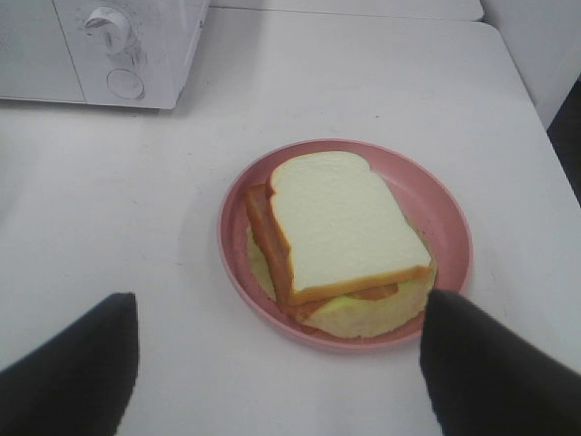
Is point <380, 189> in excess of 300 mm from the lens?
Yes.

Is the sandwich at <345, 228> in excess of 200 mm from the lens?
Yes.

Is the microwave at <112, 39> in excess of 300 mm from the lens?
Yes.

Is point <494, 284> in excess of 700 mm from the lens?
No.

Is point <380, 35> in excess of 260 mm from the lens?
Yes.

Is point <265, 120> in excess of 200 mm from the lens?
Yes.

